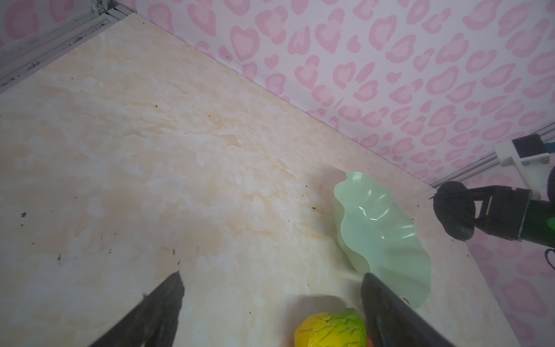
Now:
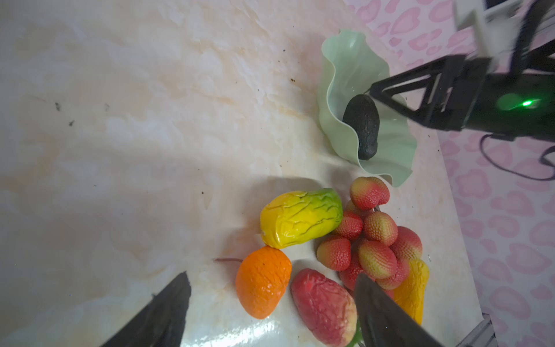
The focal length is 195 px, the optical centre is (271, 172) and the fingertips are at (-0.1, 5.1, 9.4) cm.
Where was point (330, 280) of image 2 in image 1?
out of view
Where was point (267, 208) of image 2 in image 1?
[300, 330]
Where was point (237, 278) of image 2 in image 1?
out of view
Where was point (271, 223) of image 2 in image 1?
[304, 345]
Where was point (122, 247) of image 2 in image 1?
out of view
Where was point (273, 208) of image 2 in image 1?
[304, 330]
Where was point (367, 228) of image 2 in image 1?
out of view
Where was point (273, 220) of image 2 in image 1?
[305, 343]
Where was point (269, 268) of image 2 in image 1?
out of view
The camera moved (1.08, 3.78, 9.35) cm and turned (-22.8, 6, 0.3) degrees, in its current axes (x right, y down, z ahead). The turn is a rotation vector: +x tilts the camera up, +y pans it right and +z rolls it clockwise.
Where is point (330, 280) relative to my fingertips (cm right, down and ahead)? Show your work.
In image 1: out of view, so can't triangulate
Estimated depth ≈ 20.0 cm
Right of the camera ≈ 6.1 cm
Down from the camera ≈ 10.4 cm
From the fingertips = (right, down, depth) - fingertips = (6.1, 10.4, 20.0) - (-0.1, 5.1, 9.4) = (6.2, 5.3, 10.6) cm
Would the fingertips close on that exact spot? no
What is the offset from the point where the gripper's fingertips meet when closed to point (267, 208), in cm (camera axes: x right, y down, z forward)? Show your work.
In image 1: (300, 330)
Lens distortion: small, but non-square pixels can throw off triangulation
Estimated depth ≈ 17.6 cm
Right of the camera ≈ -0.3 cm
Down from the camera ≈ 3.0 cm
From the fingertips = (right, down, depth) - fingertips = (-0.3, 3.0, 17.6) - (-0.1, 5.1, 9.4) = (-0.2, -2.1, 8.2) cm
Would the fingertips close on that exact spot? no
